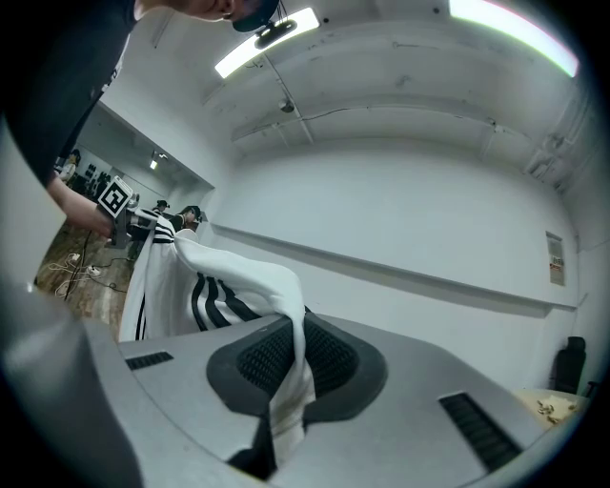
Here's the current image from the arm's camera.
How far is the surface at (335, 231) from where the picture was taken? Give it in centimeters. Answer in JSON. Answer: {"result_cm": 140}
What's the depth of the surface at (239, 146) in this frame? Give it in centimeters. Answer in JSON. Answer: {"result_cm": 260}
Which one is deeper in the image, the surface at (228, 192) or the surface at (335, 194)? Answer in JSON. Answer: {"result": "surface at (228, 192)"}
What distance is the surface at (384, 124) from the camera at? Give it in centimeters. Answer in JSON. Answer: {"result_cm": 134}
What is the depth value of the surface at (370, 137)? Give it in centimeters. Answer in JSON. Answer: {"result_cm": 160}
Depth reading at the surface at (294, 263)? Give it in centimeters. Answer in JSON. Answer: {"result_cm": 160}
